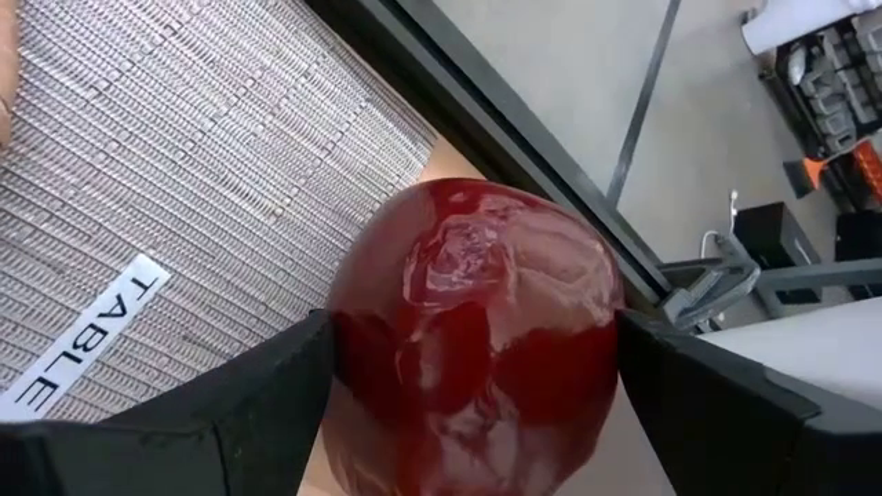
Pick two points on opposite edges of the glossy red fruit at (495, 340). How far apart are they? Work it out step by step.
True span ≈ 6.3 cm
Edge pixels: (334, 333), (616, 346)
Apparent span = sqrt((616 - 334)^2 + (346 - 333)^2) = 282 px
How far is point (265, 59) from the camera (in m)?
0.140
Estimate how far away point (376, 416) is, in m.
0.092
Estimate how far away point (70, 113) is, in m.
0.111
